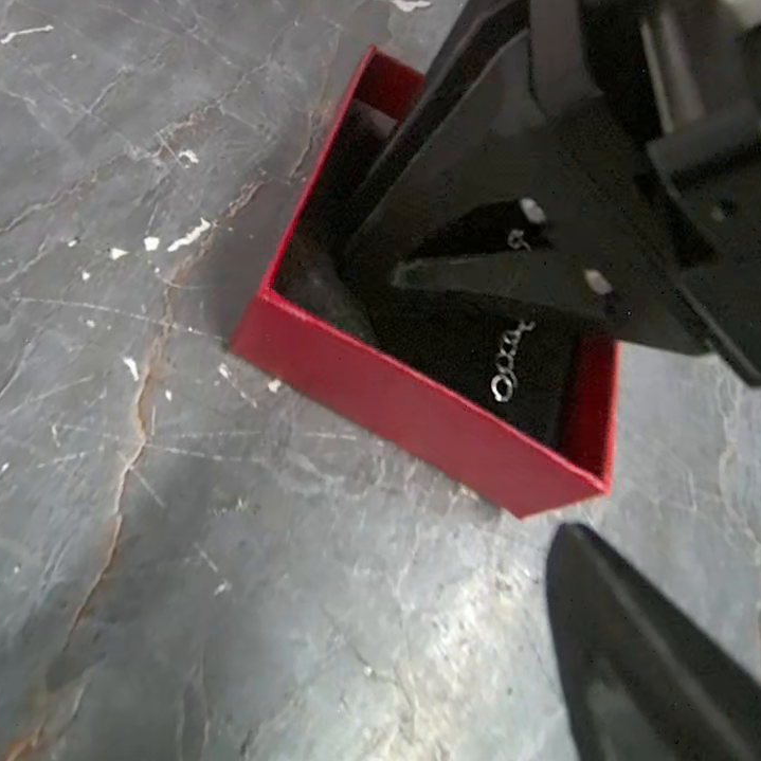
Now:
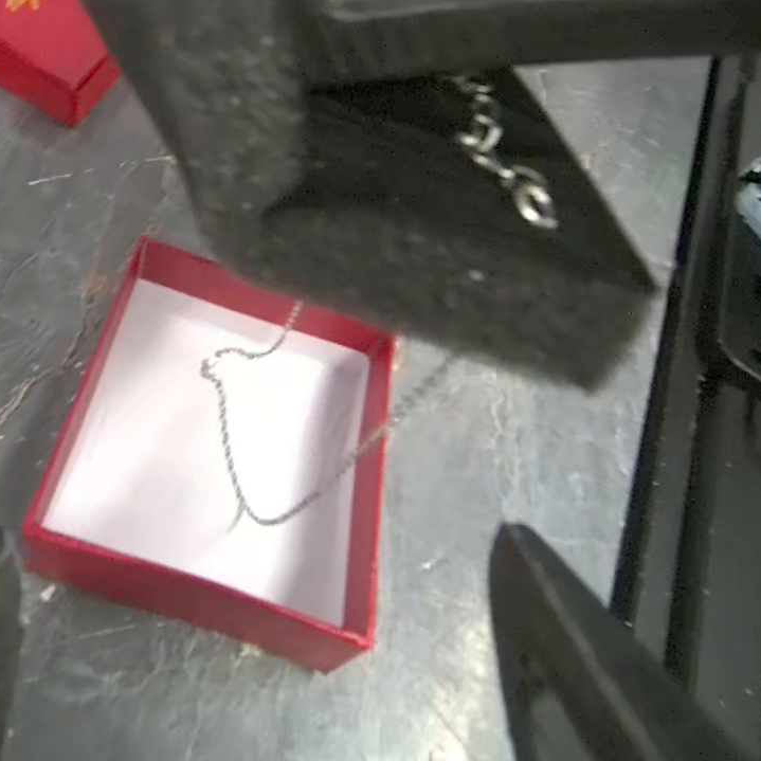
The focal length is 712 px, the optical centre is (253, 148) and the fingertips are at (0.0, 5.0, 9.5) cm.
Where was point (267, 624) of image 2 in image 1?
[495, 455]
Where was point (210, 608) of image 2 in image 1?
[437, 433]
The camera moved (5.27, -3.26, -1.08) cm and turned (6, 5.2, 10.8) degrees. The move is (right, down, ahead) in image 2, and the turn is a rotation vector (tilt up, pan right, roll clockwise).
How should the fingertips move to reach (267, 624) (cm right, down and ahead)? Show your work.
Same point in image 1: (495, 455)
Lens distortion: small
With the camera's turn undone = (495, 455) rotated by (-6, -5.2, -10.8) degrees = (496, 489)
Disparity in x = 496 - 267 = 229 px
Pixels from centre = 496 - 253 = 243 px
Depth = (focal length · move right - pixels from centre · move ahead) / disparity = (712 · 5.27 - 243 · (-1.08)) / 229 = (3752.24 - (-262.44)) / 229 = 4014.68 / 229 = 17.5 cm
Right of the camera ≈ 0.3 cm
Down from the camera ≈ 11.0 cm
From the fingertips = (right, down, depth) - fingertips = (0.3, 11.0, 17.5) - (0.0, 5.0, 9.5) = (0.3, 6.0, 8.0) cm
Is that point where the fingertips would close? no
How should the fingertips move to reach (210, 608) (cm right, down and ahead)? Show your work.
Same point in image 1: (437, 433)
Lens distortion: small
With the camera's turn undone = (437, 433) rotated by (-6, -5.2, -10.8) degrees = (435, 480)
Disparity in x = 435 - 210 = 225 px
Pixels from centre = 435 - 253 = 182 px
Depth = (focal length · move right - pixels from centre · move ahead) / disparity = (712 · 5.27 - 182 · (-1.08)) / 225 = (3752.24 - (-196.56)) / 225 = 3948.8 / 225 = 17.6 cm
Right of the camera ≈ -1.1 cm
Down from the camera ≈ 10.6 cm
From the fingertips = (right, down, depth) - fingertips = (-1.1, 10.6, 17.6) - (0.0, 5.0, 9.5) = (-1.1, 5.6, 8.1) cm
Is that point where the fingertips would close? no
